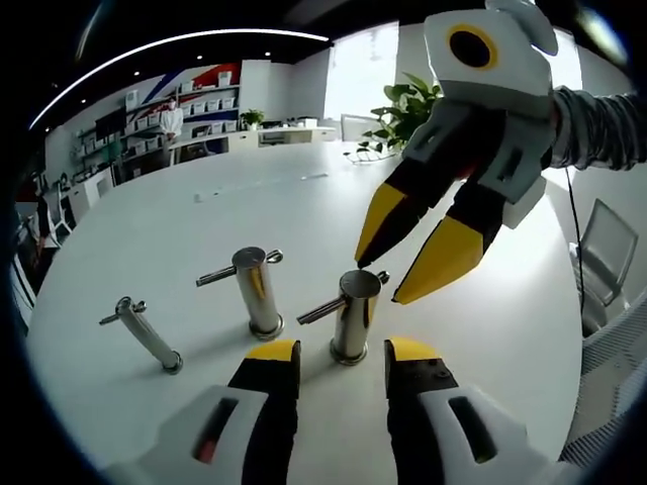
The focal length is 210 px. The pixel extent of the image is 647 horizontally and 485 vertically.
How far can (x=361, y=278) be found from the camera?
101 millimetres

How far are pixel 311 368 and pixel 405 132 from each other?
0.704 m

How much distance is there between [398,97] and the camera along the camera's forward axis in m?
0.610

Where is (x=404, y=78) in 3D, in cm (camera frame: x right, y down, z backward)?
(87.9, -216.7, -201.5)

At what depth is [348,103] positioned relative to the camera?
3.156 metres

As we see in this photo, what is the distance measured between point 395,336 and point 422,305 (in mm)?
43

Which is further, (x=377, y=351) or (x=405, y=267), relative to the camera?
(x=405, y=267)

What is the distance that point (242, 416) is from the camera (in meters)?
0.044

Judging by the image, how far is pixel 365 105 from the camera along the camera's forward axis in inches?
113.98

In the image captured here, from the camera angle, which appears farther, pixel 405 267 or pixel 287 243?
pixel 287 243

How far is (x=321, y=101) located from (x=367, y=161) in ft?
13.203

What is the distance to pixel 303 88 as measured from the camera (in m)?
3.930

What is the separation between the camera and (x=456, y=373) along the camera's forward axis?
0.114 metres

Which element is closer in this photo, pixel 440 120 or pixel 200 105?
pixel 440 120

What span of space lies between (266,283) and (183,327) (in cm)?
9.3

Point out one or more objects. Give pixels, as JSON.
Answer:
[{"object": "cotter pin", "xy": [317, 311]}]

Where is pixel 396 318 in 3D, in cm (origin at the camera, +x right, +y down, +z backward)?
(4.8, 5.7, -15.8)

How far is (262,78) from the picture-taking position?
12.094 feet
